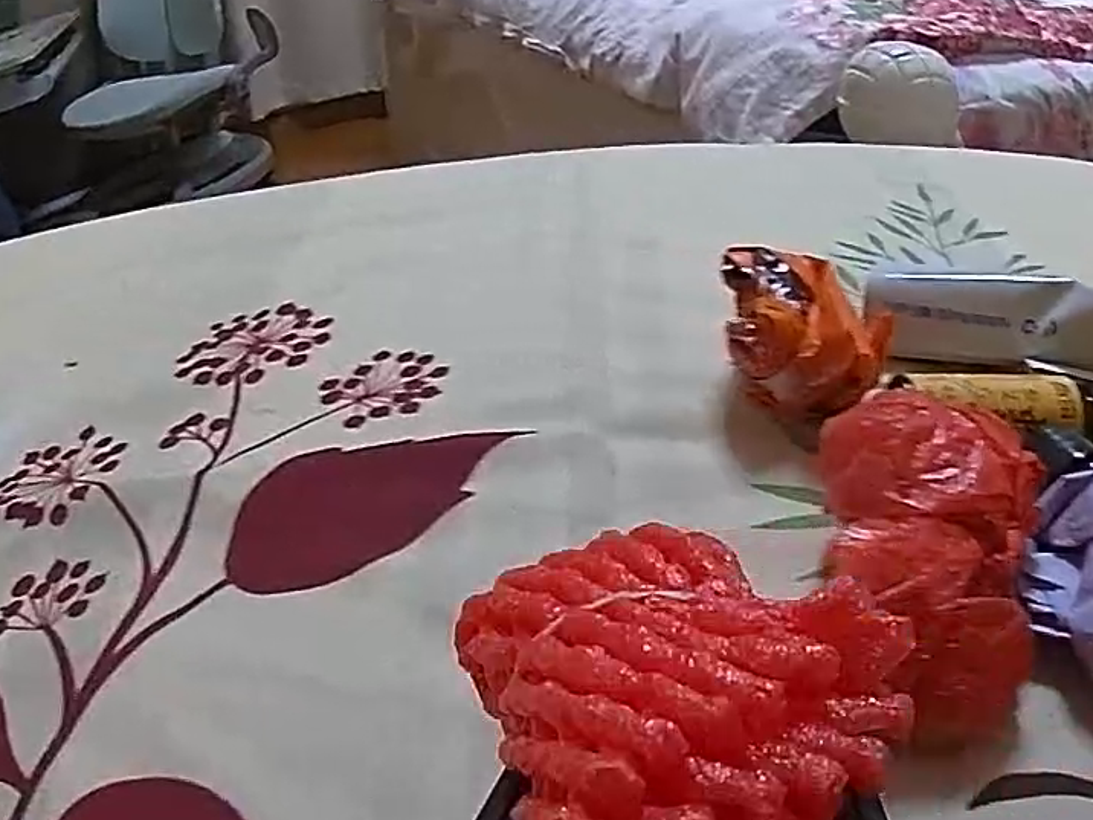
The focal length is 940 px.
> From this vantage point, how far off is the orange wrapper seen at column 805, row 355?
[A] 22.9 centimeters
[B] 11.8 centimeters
A
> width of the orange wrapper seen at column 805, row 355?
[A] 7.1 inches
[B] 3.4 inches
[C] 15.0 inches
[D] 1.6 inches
D
